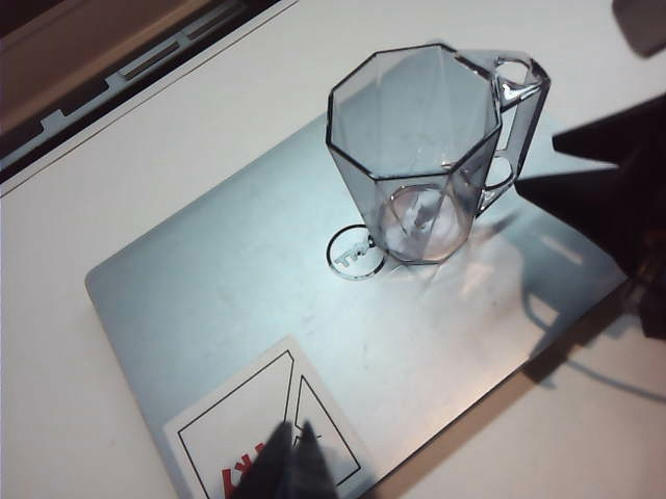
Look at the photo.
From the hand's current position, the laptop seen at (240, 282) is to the left.
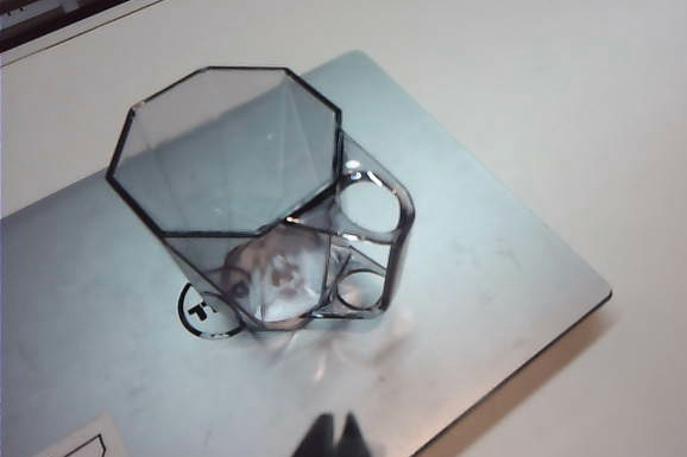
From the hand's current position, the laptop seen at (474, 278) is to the right.
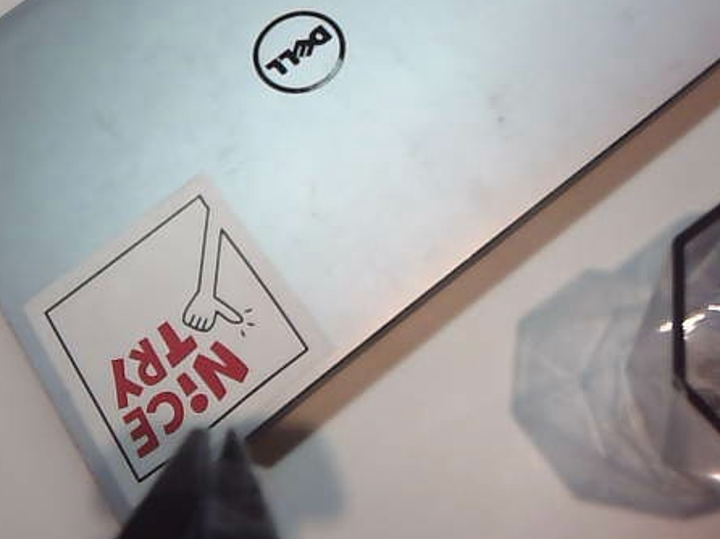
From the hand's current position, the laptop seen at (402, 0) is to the right.
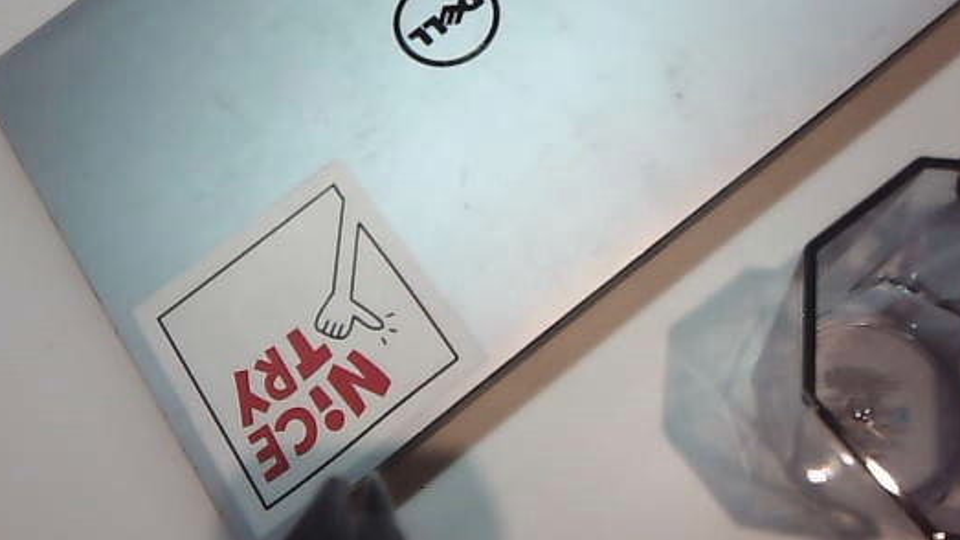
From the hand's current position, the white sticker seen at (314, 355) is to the left.
